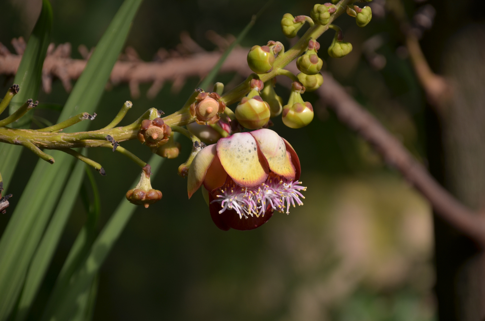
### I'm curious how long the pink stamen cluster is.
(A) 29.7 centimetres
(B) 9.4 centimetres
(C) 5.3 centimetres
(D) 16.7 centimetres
C

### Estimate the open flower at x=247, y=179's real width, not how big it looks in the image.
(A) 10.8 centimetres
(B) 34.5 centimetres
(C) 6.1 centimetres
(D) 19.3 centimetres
C

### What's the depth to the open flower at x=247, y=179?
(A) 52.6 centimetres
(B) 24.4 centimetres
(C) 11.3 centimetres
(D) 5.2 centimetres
B

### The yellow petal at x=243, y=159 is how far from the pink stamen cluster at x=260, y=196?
3.0 centimetres

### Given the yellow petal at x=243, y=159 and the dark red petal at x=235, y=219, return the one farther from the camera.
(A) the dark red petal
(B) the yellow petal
A

